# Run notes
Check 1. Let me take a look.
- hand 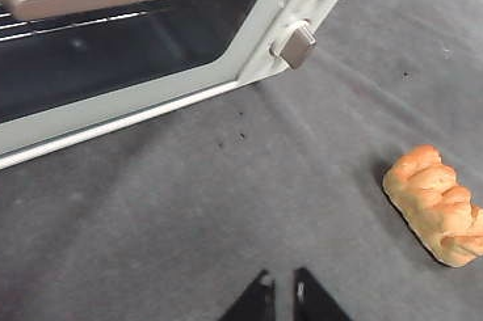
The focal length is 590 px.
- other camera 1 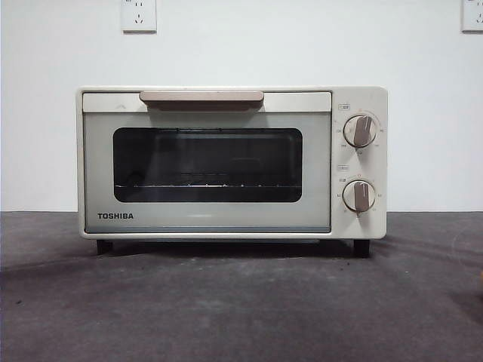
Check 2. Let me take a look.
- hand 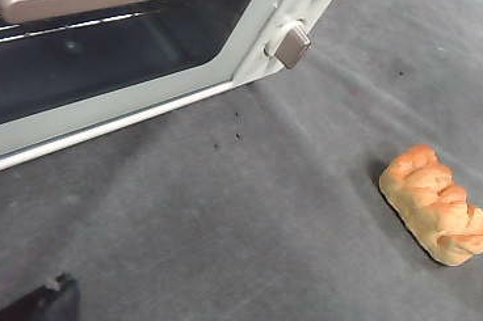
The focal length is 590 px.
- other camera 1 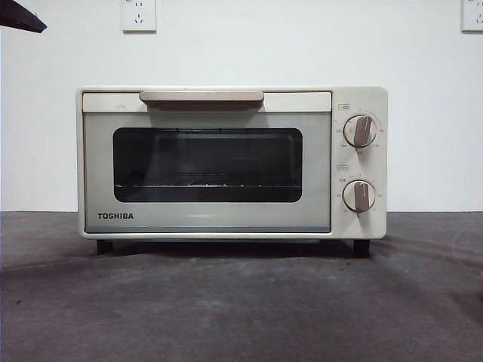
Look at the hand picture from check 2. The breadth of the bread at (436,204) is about 5.8 cm.
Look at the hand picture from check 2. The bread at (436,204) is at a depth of 48.4 cm.
